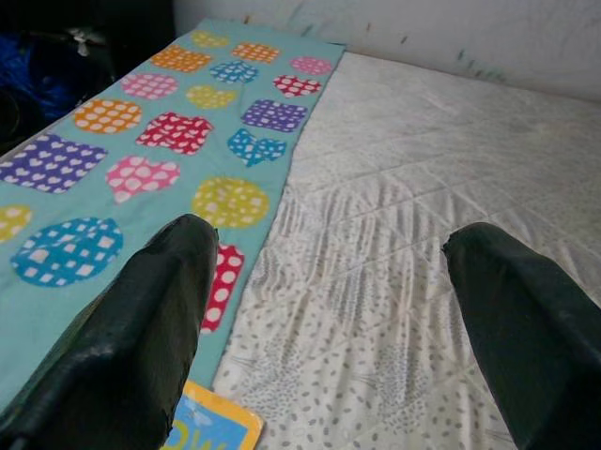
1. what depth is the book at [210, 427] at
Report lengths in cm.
39.7
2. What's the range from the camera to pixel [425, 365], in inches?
18.9
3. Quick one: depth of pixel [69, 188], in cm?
63.3
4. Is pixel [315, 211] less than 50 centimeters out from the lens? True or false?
false
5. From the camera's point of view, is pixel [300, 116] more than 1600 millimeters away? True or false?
false
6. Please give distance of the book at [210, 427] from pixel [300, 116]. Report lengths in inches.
27.4
